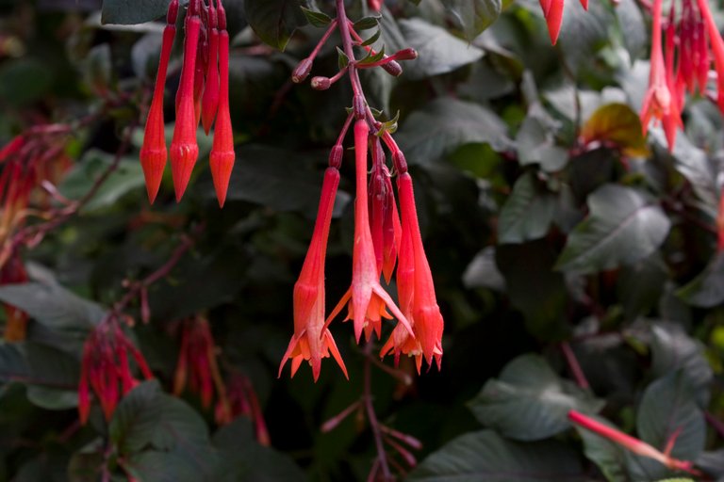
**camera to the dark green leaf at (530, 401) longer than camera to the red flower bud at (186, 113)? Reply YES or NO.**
YES

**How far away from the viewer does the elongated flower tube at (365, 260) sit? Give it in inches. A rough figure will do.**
It's roughly 12in from the lens.

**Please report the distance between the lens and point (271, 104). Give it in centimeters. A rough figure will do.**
Roughly 49cm from the viewpoint.

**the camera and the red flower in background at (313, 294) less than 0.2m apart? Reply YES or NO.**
NO

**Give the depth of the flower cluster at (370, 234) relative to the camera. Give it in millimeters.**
310mm.

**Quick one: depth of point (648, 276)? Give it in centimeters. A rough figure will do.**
Its depth is about 50cm.

